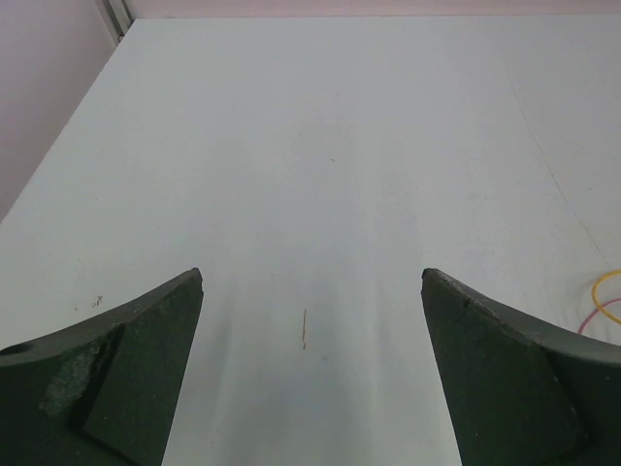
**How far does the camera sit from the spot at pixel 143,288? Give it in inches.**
9.9in

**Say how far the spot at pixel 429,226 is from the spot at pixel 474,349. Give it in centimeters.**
17.9cm

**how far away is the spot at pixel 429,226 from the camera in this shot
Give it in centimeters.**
27.3cm

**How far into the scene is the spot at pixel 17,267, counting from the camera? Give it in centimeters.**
26.5cm

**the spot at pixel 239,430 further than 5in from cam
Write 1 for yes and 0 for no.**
1

